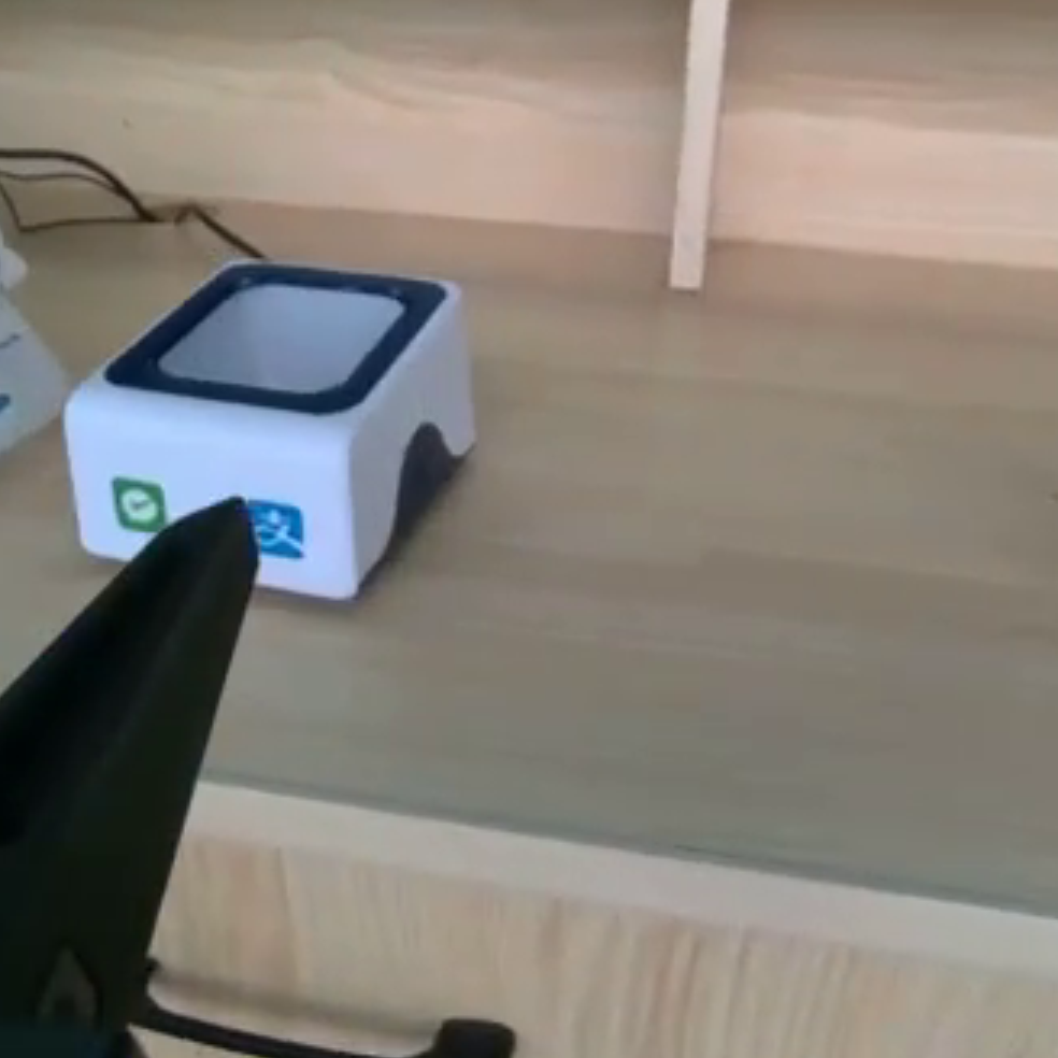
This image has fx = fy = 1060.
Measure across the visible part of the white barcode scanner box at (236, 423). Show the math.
Actual size ≈ 13.7 cm
Edges: (69, 404), (470, 450)
Size in the image = √((470 - 69)² + (450 - 404)²) = 404 px
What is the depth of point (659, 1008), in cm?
32.3
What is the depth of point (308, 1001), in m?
0.35
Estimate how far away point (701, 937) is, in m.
0.30
